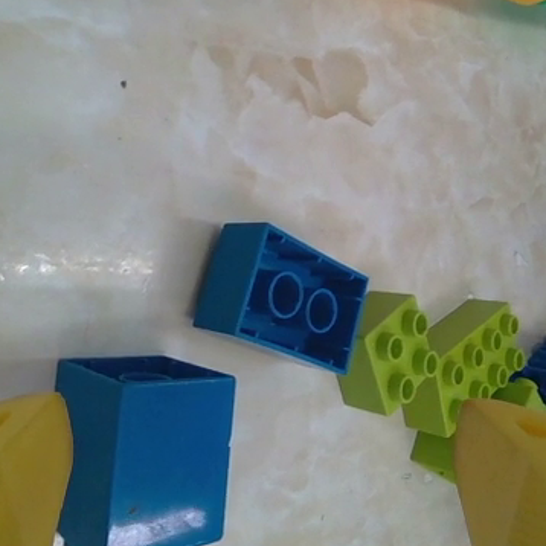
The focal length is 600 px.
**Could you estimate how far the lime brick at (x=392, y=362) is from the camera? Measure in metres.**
0.199 m

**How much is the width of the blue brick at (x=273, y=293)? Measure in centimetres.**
3.1 cm

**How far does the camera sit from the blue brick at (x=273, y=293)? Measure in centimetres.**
17.4 cm

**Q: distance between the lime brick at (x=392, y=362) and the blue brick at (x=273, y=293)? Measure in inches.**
2.1 in

